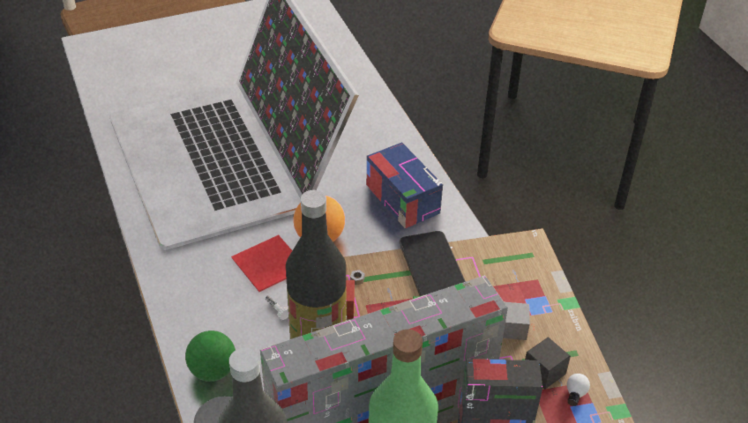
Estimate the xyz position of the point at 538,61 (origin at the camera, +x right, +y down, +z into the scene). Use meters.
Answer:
(0.521, -0.476, 3.169)

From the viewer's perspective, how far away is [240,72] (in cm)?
180.0

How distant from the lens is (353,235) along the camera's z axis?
155.5cm

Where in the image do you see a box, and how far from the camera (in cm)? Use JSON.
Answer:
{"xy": [404, 184], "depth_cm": 154.6}

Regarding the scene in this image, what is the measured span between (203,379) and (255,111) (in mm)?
577

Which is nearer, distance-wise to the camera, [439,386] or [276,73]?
[439,386]

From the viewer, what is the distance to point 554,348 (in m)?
1.347

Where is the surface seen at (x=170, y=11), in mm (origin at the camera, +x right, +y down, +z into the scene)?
(-510, -503, 2508)

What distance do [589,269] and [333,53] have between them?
0.984 m

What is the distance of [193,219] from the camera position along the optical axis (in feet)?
5.107

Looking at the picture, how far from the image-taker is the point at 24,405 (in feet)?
7.215

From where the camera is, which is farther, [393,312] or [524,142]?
[524,142]

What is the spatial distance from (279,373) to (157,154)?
670mm

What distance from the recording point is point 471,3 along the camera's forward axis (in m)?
3.407

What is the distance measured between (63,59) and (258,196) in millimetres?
1781

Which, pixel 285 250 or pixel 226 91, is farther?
pixel 226 91

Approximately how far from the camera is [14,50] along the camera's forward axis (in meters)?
3.161

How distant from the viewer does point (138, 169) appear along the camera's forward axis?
5.376 feet
